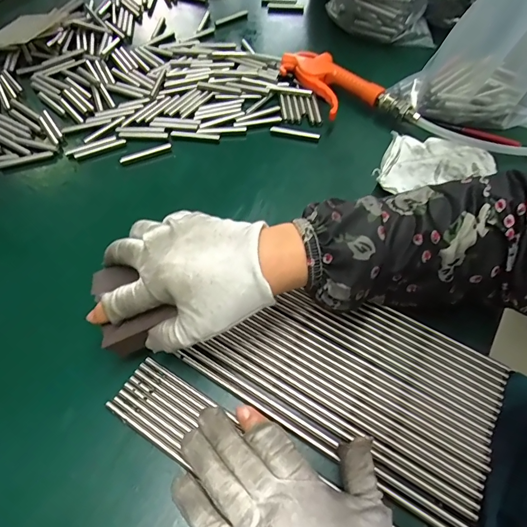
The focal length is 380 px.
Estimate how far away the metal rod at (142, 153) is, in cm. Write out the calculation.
Endpoints: (119, 162), (171, 146)
Actual size: about 6.1 cm
Size in the image = sqrt((171 - 119)^2 + (162 - 146)^2) = 54 px
Depth = focal length * actual size / size in the image = 380 * 6.1 / 54 = 42.9 cm
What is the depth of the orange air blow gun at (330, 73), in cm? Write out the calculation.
Endpoints: (299, 51), (412, 122)
Actual size: about 16.0 cm
Size in the image = sqrt((412 - 299)^2 + (122 - 51)^2) = 133 px
Depth = focal length * actual size / size in the image = 380 * 16.0 / 133 = 45.7 cm
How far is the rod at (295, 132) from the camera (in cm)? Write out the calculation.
Endpoints: (270, 128), (320, 137)
Actual size: about 6.0 cm
Size in the image = sqrt((320 - 270)^2 + (137 - 128)^2) = 51 px
Depth = focal length * actual size / size in the image = 380 * 6.0 / 51 = 44.7 cm
